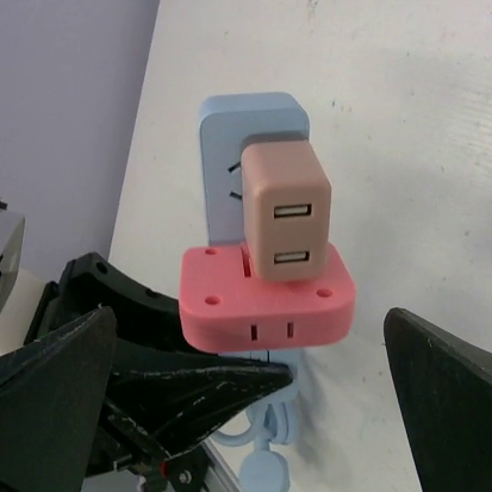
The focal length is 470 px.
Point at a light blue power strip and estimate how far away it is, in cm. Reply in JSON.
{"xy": [235, 122], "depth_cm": 16.9}
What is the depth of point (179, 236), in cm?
54.3
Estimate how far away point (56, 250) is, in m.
0.693
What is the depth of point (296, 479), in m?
0.385
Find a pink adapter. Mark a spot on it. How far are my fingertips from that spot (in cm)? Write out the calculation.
Where the fingertips would meet: at (249, 320), depth ≈ 14.9 cm
Pink adapter: at (235, 310), depth ≈ 15.9 cm
Forward = object depth − fingertip depth = 15.9 − 14.9 = 1.0 cm
Right of the fingertips ≈ -0.5 cm
Down from the fingertips ≈ -0.2 cm
Straight-line distance = √(forward² + right² + down²) = √(1.0² + (-0.5)² + (-0.2)²) = 1.1 cm
